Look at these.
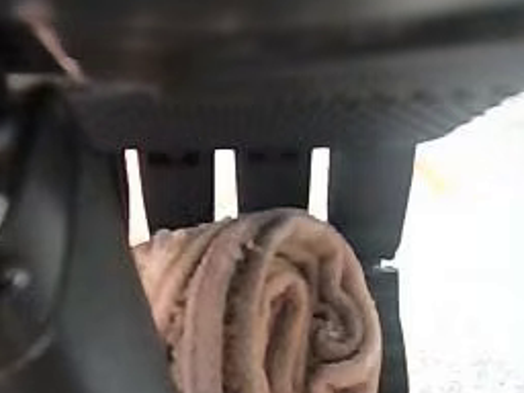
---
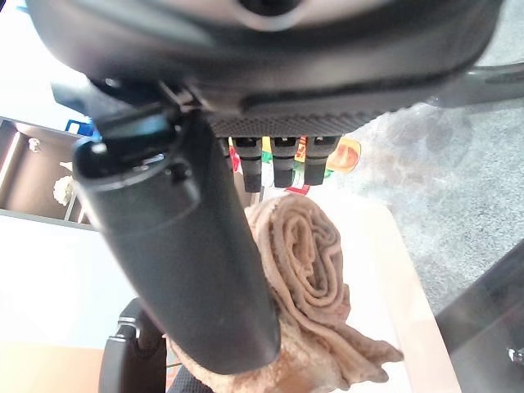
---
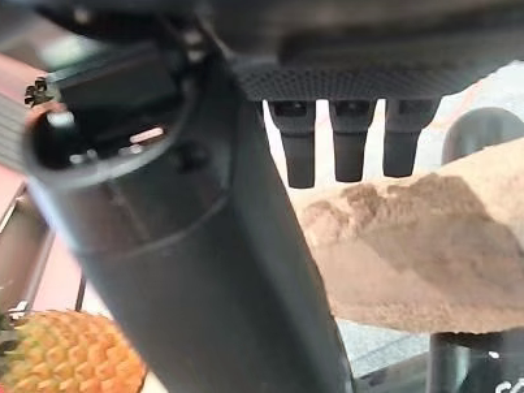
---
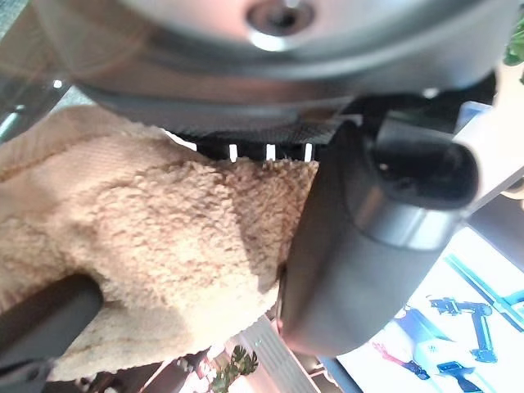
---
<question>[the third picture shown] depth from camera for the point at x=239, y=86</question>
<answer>I'd say 7.0 cm.</answer>
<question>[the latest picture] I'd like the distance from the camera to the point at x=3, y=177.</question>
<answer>Somewhere near 9.2 cm.</answer>
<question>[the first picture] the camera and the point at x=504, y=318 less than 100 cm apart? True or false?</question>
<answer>true</answer>
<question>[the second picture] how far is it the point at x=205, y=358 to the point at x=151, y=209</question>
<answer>Somewhere around 7.3 cm.</answer>
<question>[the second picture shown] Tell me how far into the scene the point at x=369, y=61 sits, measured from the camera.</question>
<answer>5.0 cm, roughly.</answer>
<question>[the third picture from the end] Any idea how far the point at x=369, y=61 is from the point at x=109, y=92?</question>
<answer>Roughly 5.6 cm.</answer>
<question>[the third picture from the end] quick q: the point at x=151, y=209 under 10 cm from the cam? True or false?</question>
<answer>true</answer>
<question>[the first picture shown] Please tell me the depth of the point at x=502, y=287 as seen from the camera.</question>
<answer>It's about 61.0 cm away.</answer>
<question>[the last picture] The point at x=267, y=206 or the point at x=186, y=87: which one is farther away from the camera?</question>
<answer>Farther: the point at x=267, y=206</answer>
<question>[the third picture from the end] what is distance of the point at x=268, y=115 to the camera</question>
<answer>Roughly 6.4 cm from the viewpoint.</answer>
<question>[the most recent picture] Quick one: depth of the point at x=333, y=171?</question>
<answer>I'd estimate 7.0 cm.</answer>
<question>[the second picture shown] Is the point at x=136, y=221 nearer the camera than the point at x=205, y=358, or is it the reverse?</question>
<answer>The point at x=136, y=221 is nearer.</answer>
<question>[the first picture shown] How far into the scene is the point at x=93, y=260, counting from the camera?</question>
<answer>Depth: 6.5 cm.</answer>
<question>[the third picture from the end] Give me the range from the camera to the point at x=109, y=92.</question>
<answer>Maybe 5.4 cm.</answer>
